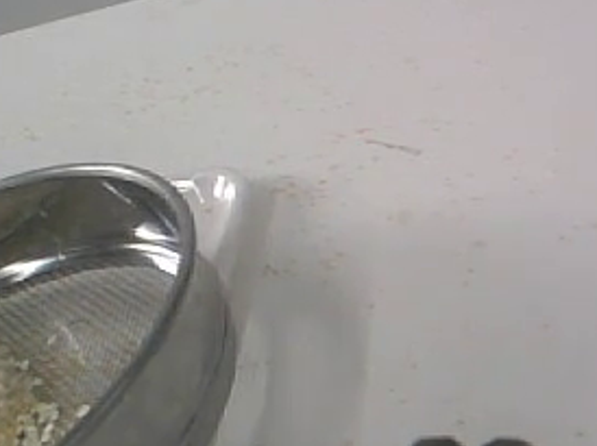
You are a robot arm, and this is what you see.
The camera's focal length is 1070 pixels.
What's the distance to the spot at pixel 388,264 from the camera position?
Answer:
It's 16 inches away.
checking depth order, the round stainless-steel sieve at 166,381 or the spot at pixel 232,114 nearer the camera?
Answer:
Pretty sure it's the round stainless-steel sieve at 166,381.
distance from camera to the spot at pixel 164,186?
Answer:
The depth is 15 inches.
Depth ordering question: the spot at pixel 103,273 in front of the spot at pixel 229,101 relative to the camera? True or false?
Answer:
true
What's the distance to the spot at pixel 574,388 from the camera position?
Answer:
Its depth is about 13 inches.
